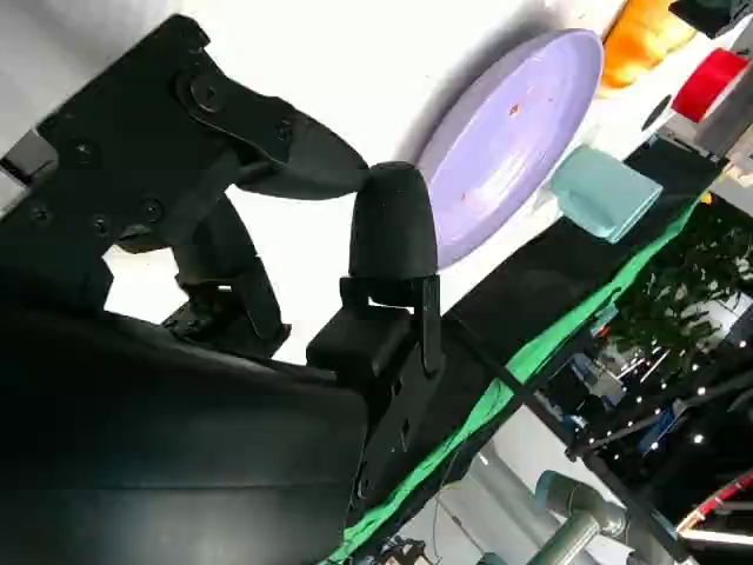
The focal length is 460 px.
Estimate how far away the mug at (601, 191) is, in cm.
47.8
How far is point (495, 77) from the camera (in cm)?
25.0
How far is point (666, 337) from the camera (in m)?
3.290
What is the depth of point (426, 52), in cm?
22.6
